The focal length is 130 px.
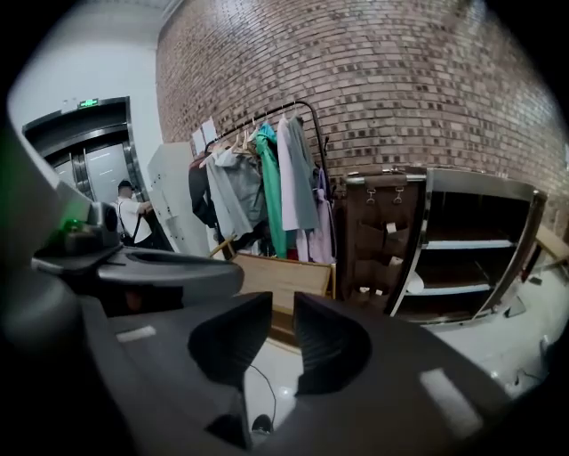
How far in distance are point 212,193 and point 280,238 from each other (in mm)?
586

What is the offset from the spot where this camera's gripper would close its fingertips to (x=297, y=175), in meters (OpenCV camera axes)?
(0.067, -0.275, 0.461)

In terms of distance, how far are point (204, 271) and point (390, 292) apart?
825 millimetres

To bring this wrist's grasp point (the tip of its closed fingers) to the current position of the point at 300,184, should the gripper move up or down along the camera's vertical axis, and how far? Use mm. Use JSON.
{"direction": "up", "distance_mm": 236}

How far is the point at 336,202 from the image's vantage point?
98.5cm

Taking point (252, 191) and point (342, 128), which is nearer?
point (342, 128)

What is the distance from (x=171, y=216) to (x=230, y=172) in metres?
1.17

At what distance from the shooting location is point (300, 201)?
0.60 metres

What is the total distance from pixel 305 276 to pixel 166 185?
179.3 cm

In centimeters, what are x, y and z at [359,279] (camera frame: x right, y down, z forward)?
(39.2, 27.3, 61.5)

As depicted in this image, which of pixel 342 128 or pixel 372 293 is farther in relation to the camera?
pixel 342 128

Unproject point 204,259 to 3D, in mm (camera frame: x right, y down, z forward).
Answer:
(-63, 27, 97)

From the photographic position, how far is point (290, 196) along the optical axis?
0.63 m

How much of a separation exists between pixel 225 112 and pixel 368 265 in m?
1.66

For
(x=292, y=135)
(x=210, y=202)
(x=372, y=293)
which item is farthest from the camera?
(x=210, y=202)

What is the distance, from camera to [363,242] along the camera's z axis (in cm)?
52.7

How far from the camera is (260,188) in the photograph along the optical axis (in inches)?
45.29

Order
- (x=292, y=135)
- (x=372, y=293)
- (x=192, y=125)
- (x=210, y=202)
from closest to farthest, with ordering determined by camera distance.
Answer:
(x=292, y=135)
(x=372, y=293)
(x=210, y=202)
(x=192, y=125)

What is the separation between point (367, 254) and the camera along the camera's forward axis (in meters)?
0.54

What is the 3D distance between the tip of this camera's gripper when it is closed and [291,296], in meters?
0.49

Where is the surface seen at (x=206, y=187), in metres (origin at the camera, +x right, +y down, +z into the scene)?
(-0.605, -0.306, 0.949)

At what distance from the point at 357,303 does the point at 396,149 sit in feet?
3.31

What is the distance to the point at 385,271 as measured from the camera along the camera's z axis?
0.52m

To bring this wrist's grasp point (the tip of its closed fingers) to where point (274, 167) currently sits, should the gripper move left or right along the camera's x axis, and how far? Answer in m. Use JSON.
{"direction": "left", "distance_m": 0.041}

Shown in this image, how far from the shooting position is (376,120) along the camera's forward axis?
0.62 m

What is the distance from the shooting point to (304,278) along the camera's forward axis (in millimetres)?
607

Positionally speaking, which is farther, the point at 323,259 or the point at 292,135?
the point at 323,259
